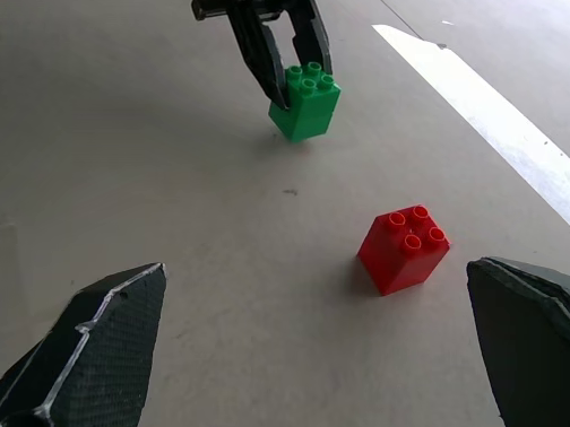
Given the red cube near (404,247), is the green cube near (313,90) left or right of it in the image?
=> left
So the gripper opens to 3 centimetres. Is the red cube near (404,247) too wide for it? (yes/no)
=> yes
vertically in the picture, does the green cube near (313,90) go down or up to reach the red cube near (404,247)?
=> down
